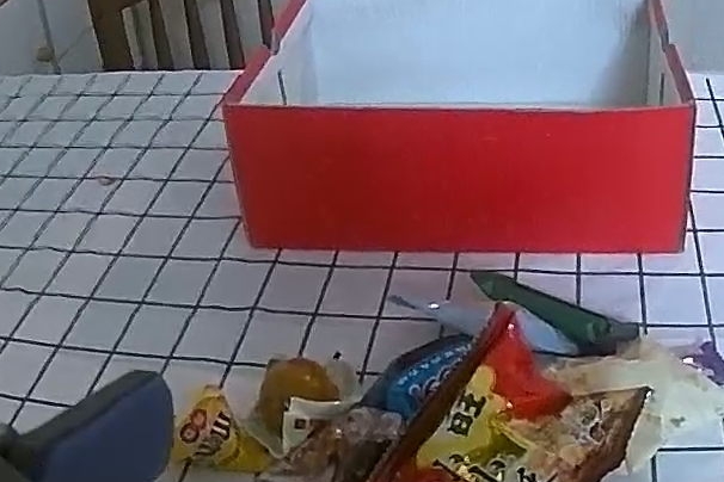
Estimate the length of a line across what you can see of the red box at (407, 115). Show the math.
Real size ~ 27.5 cm
Edge pixels: (222, 115), (694, 115)
Size in the image = 694 - 222 = 472 px
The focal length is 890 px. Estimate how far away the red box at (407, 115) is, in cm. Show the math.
Depth = focal length * real size / size in the image = 890 * 27.5 / 472 = 51.9 cm
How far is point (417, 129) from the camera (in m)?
0.509
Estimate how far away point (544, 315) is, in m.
0.482
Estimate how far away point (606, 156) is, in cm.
51.0
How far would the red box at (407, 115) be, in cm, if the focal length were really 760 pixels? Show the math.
Depth = focal length * real size / size in the image = 760 * 27.5 / 472 = 44.3 cm
